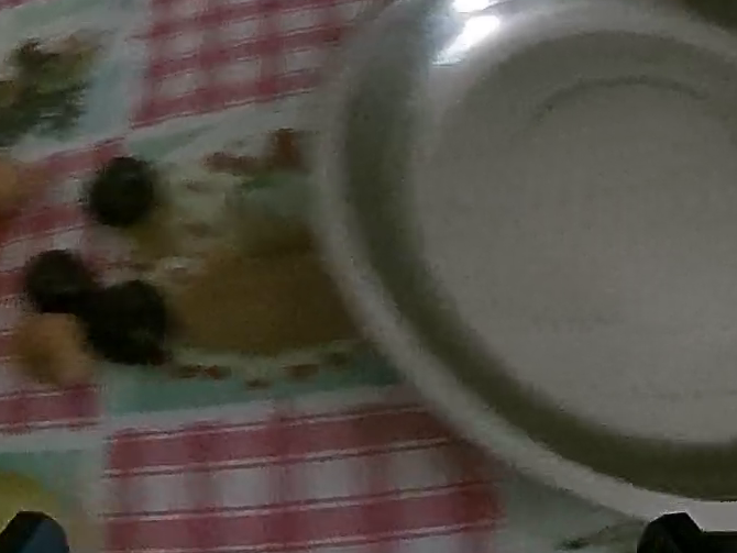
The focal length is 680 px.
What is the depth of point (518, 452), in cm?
15.6
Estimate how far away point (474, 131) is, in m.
0.235
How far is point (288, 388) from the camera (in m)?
0.208
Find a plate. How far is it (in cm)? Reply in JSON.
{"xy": [628, 208], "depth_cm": 21.6}
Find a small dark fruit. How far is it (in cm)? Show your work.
Pixel: (121, 192)
Edge pixels: (106, 225), (139, 160)
Apparent size = sqrt((139 - 106)^2 + (225 - 160)^2) = 73 px
Actual size ≈ 2.6 cm
Depth = focal length * actual size / apparent size = 680 * 2.6 / 73 = 24.2 cm
